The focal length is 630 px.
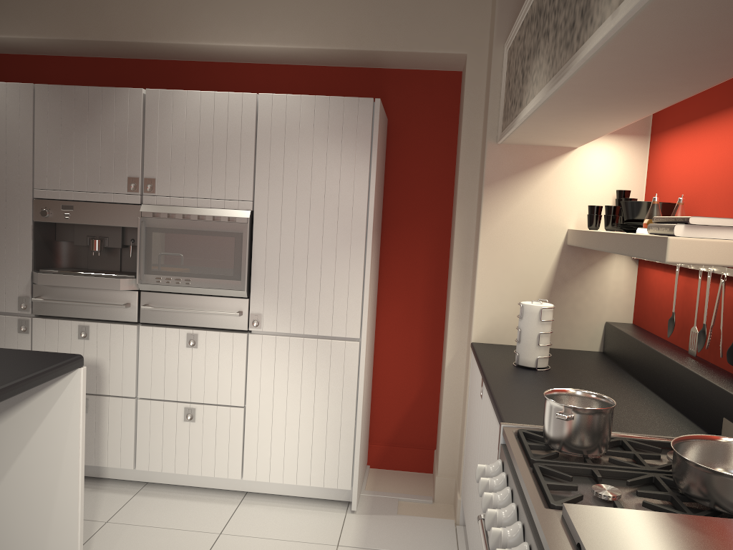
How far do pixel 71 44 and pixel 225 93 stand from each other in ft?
4.06

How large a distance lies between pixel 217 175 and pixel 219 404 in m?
1.27

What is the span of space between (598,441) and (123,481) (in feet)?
9.84

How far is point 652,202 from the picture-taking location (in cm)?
250

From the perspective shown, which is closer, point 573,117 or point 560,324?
point 573,117

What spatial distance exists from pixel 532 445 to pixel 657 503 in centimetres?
38

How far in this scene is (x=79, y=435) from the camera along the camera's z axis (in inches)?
102

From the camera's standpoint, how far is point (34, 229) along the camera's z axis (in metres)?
3.57

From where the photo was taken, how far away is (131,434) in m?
3.60

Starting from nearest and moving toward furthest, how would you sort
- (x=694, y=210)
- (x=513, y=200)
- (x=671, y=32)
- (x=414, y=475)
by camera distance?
(x=671, y=32) < (x=694, y=210) < (x=513, y=200) < (x=414, y=475)

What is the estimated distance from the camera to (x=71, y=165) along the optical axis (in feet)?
11.5

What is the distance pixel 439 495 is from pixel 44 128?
10.0ft

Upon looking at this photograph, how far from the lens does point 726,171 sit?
2.40 meters

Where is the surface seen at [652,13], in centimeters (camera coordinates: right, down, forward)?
(54, -48, 119)

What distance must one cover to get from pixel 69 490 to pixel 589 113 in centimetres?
252

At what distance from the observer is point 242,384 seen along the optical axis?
11.5 feet

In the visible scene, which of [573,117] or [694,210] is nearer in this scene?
[573,117]

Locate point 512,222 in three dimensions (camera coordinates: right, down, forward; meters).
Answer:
(0.77, -0.26, 3.34)

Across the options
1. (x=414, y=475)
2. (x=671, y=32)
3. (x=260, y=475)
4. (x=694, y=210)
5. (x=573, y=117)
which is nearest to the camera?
(x=671, y=32)

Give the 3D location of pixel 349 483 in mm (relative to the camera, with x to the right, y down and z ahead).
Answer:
(-93, 1170, 3510)

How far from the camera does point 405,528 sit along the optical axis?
3.40 metres

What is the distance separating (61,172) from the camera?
3508mm
